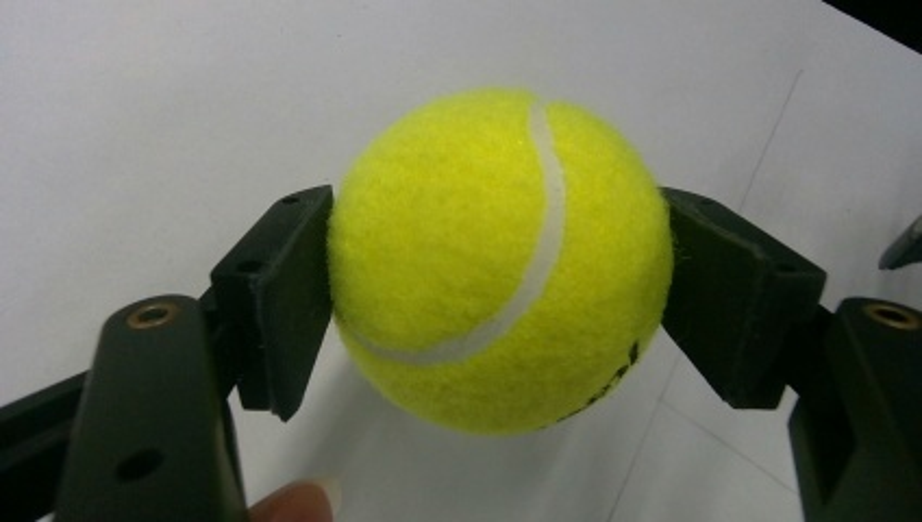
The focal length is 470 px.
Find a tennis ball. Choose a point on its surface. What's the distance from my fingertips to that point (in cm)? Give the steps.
Where the fingertips would meet: at (481, 240), depth ≈ 10.8 cm
Tennis ball: at (501, 240), depth ≈ 7.7 cm
Forward = object depth - fingertip depth = 7.7 - 10.8 = -3.1 cm
Right of the fingertips ≈ 0.2 cm
Down from the fingertips ≈ 0.1 cm
Total distance = sqrt(forward^2 + right^2 + down^2) = sqrt((-3.1)^2 + 0.2^2 + 0.1^2) = 3.1 cm
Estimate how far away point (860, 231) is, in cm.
20.1
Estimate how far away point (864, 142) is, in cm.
22.1
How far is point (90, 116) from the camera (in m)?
0.16
